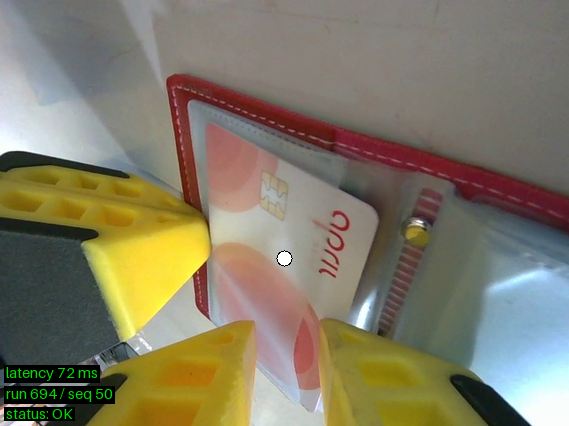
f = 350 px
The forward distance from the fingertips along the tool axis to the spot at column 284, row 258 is 0.4 inches.
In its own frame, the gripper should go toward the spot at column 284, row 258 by 0.0 inches to the left and 0.7 inches up.
